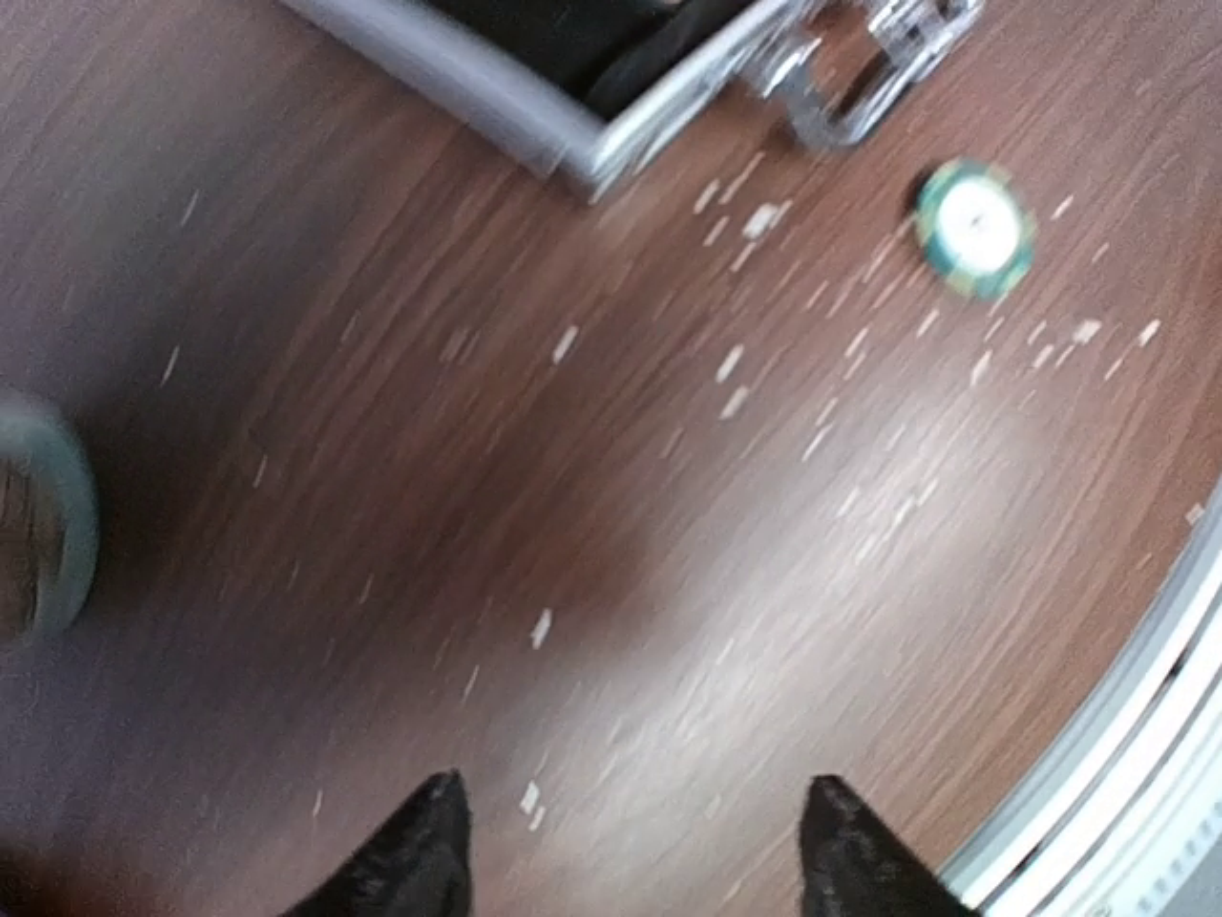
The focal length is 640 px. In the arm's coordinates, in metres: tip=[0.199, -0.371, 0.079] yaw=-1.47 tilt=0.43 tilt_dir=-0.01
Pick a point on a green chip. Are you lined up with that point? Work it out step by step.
Green chip: pixel (974, 228)
Spot straight below the gripper: (620, 680)
Error right in the picture ≈ 0.100 m
Error up in the picture ≈ 0.124 m
Picture right, in the arm's axes = (cos(yaw), sin(yaw)) = (cos(-1.47), sin(-1.47)) = (0.101, -0.995)
Picture up, in the arm's axes = (-sin(yaw), cos(yaw)) = (0.995, 0.101)
Move = error right · picture right + error up · picture up = 0.100 · (0.101, -0.995) + 0.124 · (0.995, 0.101) = (0.133, -0.087) m
Goal = tip + move = (0.199, -0.371) + (0.133, -0.087) = (0.332, -0.458) m
Length of the move = √(0.133² + (-0.087)²) = 0.159 m
Lined up (within 0.02 m)? 0.159 ≥ 0.02, so no
